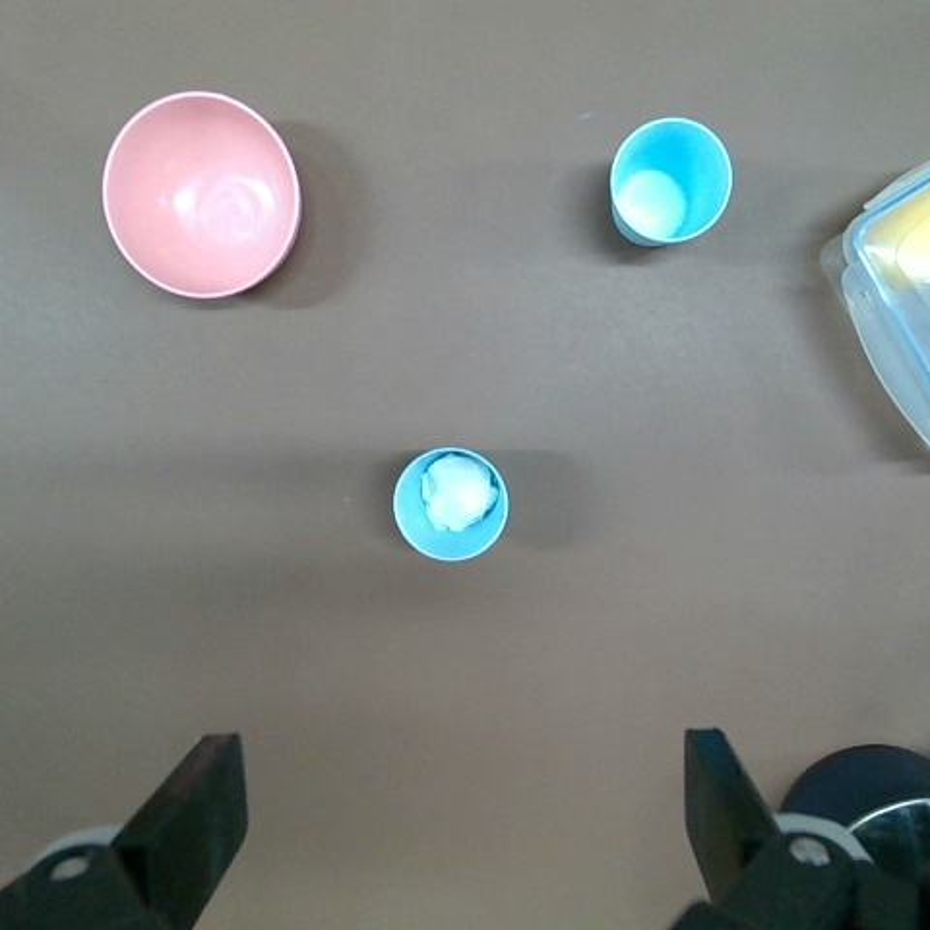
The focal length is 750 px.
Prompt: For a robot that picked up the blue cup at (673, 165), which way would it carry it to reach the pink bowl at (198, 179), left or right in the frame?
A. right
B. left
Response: B

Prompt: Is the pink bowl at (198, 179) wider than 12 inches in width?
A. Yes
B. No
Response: B

